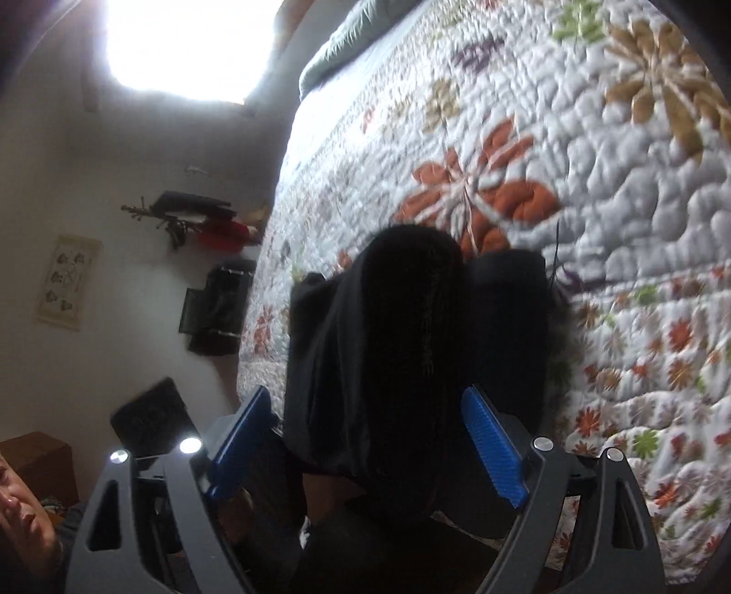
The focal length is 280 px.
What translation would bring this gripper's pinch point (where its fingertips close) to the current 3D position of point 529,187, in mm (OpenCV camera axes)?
(95, -109, 4)

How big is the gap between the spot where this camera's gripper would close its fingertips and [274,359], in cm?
49.5

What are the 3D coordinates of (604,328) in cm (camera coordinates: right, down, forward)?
(11.1, 0.8, 9.5)

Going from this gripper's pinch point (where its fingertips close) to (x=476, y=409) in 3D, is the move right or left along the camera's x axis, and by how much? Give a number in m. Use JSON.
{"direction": "right", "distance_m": 0.042}

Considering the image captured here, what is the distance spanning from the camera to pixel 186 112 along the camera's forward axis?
5.394 ft

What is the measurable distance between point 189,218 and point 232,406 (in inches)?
66.45

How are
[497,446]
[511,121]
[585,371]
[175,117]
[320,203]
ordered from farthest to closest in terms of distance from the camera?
[175,117]
[320,203]
[511,121]
[585,371]
[497,446]

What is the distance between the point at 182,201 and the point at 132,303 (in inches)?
40.59

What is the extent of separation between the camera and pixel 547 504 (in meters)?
0.045

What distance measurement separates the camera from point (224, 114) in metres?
1.799

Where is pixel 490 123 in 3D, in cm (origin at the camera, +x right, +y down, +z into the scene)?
(9.5, -14.2, 16.2)

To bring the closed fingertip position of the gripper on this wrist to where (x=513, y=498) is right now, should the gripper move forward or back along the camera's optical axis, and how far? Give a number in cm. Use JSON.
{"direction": "back", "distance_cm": 7.0}

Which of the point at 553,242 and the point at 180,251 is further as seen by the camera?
the point at 180,251

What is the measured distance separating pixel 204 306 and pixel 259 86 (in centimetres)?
190.7

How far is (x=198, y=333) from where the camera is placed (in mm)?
1888

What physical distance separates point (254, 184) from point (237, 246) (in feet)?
2.841

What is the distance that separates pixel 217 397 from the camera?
2186 mm

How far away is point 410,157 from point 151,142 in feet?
10.204

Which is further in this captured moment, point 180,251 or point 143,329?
point 180,251

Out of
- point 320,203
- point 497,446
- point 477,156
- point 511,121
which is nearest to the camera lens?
point 497,446

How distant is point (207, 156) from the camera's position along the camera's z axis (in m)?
2.195

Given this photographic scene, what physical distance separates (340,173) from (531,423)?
470 millimetres

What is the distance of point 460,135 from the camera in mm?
192

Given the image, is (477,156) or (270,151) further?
(270,151)

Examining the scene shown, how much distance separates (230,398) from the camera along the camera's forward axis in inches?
88.38

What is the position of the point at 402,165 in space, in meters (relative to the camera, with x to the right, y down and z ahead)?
(0.039, -0.154, 0.268)

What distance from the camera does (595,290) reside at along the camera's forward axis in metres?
0.102
